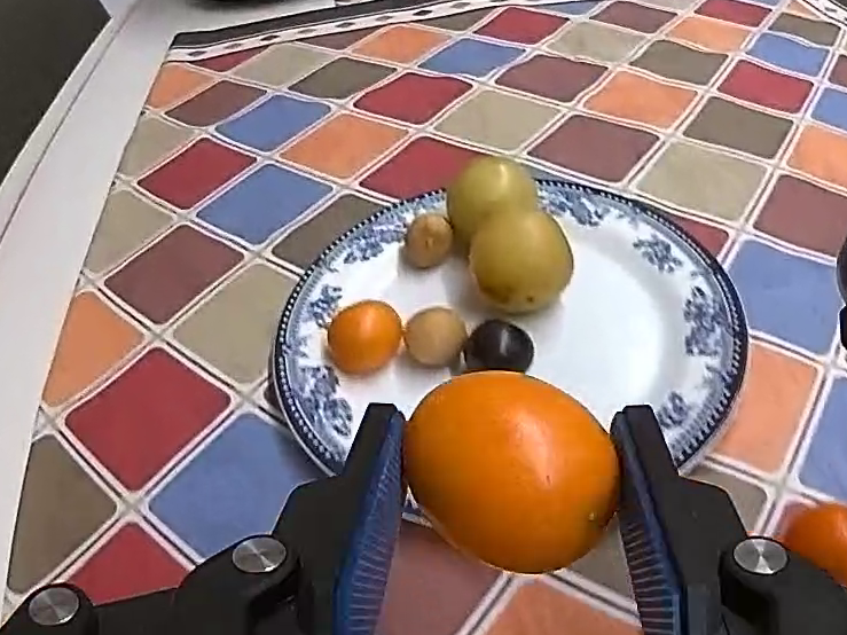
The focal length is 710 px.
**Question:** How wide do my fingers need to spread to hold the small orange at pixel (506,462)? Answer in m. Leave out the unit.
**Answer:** 0.036

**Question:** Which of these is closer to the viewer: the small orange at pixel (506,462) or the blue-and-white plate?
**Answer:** small orange

